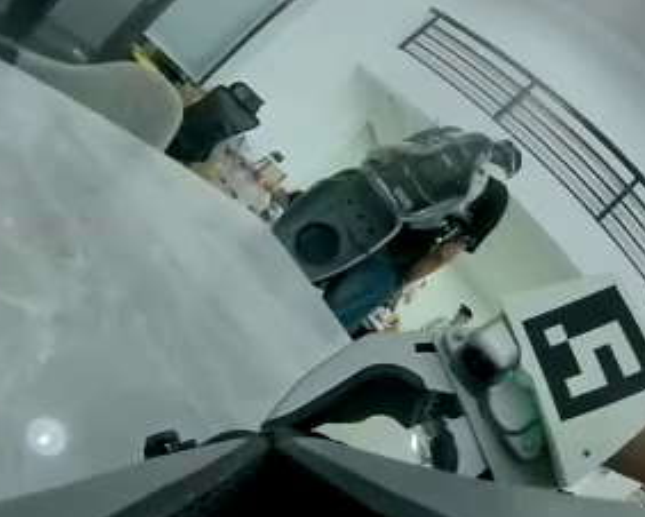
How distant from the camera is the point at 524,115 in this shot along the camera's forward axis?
10.892 feet

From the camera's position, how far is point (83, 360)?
15.9cm

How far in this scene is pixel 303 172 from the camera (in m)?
4.844

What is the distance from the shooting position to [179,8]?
2434mm

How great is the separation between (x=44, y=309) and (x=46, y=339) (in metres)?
0.021

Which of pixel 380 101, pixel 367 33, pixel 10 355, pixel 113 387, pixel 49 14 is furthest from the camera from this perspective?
pixel 380 101

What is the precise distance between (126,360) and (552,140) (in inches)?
161.25

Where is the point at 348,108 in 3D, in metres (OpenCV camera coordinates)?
(0.375, -1.944, 4.355)

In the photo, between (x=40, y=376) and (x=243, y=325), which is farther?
(x=243, y=325)

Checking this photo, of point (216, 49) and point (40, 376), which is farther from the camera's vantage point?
point (216, 49)

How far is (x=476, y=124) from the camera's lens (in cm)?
338.2

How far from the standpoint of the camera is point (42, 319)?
15.0 centimetres

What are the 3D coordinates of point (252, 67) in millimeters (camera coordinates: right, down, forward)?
(-619, -1842, 3039)

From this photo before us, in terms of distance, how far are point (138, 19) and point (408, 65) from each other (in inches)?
112.57

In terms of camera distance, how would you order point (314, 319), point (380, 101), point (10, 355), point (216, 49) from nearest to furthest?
point (10, 355)
point (314, 319)
point (216, 49)
point (380, 101)

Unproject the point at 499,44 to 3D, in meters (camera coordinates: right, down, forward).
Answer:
(2.090, -2.423, 3.511)

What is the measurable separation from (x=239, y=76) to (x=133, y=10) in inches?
44.27

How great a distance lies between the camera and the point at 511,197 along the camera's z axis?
126.88 inches

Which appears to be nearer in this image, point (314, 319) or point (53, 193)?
point (53, 193)

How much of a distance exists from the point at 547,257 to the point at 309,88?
3.078 m

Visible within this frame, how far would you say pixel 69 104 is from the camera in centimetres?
35.0

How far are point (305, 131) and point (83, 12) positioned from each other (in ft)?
9.082

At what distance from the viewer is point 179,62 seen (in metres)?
2.842
